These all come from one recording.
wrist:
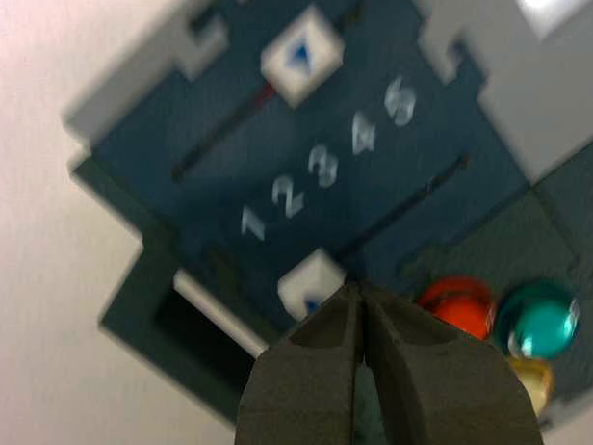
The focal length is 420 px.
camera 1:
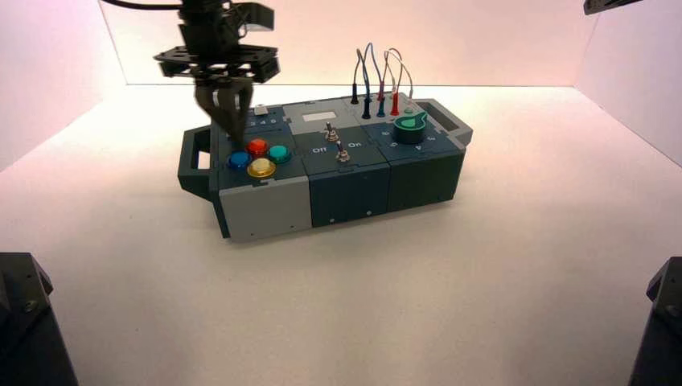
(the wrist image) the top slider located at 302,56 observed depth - 10.6 centimeters
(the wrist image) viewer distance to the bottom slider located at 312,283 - 14.6 centimeters
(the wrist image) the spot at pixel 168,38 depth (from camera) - 11.8 centimeters
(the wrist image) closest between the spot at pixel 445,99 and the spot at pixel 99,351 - The spot at pixel 445,99
